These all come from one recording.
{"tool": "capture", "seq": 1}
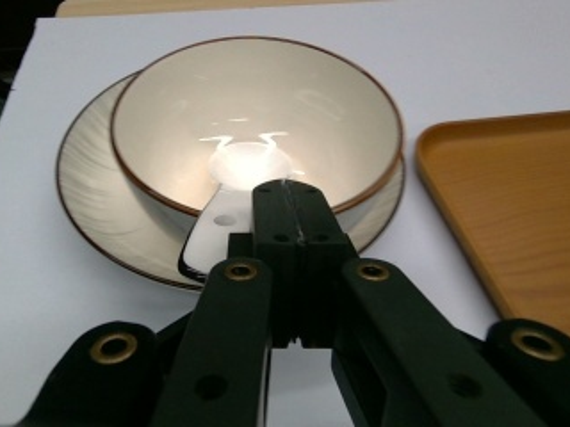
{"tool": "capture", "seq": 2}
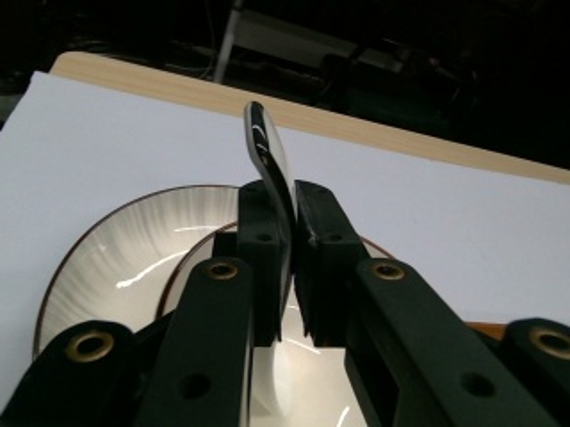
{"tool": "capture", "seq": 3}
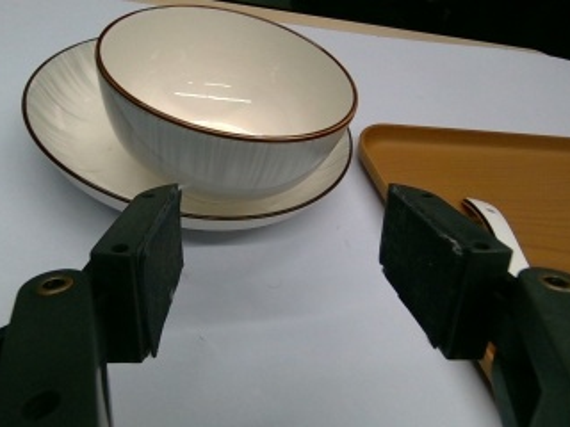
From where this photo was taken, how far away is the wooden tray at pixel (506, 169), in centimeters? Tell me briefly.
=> 30.6 centimetres.
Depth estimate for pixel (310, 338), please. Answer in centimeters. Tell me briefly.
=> 16.2 centimetres, roughly.
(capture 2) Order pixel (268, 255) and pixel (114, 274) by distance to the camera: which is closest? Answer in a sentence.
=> It looks like pixel (268, 255) is nearer.
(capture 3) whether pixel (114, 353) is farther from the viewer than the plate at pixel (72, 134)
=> no
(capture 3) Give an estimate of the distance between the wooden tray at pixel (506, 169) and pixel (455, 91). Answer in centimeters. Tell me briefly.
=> Roughly 12.8 centimetres in a straight line.
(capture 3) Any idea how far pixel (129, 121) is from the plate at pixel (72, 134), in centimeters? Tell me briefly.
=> Close to 7.9 centimetres.
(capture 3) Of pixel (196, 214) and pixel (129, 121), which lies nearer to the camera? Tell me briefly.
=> Pixel (129, 121).
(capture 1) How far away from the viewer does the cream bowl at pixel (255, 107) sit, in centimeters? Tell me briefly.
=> 19.5 centimetres from the camera.
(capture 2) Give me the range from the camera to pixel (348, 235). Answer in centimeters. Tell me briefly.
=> 8.6 centimetres from the camera.
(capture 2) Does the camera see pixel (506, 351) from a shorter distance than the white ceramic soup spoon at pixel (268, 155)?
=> yes
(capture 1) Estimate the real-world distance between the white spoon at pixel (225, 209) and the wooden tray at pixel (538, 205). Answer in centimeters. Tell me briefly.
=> Just about 19.5 centimetres.
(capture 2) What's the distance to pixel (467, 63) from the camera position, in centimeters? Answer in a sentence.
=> Pixel (467, 63) sits about 113.8 centimetres away.
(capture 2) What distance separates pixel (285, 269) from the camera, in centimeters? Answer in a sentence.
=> It's about 9.1 centimetres away.
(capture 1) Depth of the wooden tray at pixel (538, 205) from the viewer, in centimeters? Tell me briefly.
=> About 22.6 centimetres.
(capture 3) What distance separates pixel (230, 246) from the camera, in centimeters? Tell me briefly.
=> Approximately 18.4 centimetres.
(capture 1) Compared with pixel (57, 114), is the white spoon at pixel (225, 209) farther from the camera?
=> no
